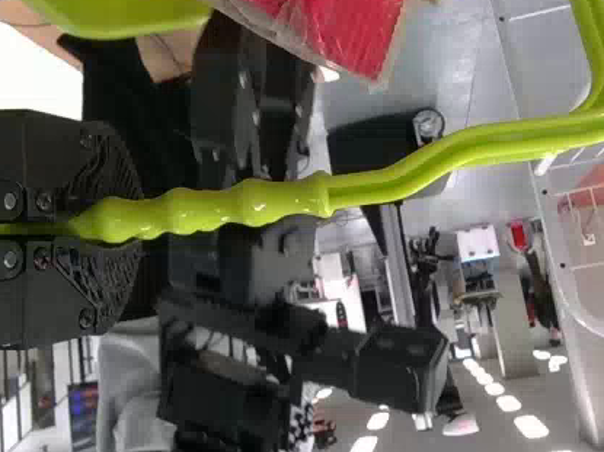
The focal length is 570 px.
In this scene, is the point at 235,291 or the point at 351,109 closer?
the point at 235,291

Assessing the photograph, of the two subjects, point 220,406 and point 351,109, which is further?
point 351,109

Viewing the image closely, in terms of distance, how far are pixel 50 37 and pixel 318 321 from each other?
1758 millimetres

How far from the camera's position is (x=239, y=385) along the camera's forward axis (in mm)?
349

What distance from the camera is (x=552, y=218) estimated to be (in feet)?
1.849

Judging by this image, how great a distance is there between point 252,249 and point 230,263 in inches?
0.54

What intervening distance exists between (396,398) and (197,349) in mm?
140

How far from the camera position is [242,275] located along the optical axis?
295 mm

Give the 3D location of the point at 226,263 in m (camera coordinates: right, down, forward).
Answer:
(-0.038, 0.019, 0.295)

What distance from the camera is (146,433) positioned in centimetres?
202.8

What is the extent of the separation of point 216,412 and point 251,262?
11.5 centimetres

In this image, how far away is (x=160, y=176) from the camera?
1.696 meters

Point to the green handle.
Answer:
(205,205)

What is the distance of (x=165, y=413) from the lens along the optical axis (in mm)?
370

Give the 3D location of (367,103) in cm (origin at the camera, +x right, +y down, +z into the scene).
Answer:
(30.1, -55.9, 260.6)

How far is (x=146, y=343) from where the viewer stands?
71.77 inches

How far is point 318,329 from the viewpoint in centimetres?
33.2
